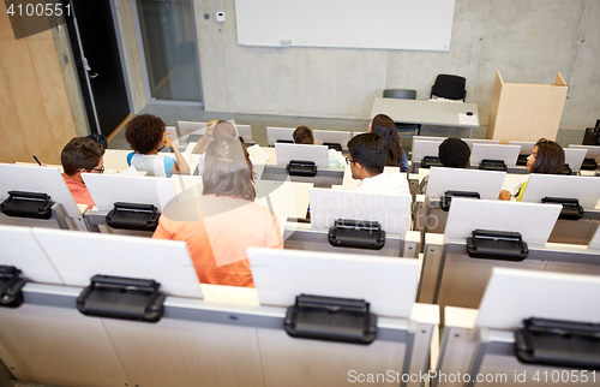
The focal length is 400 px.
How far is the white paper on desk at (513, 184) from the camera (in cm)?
299.5
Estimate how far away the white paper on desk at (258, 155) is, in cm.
348.8
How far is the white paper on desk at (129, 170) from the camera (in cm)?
233.9
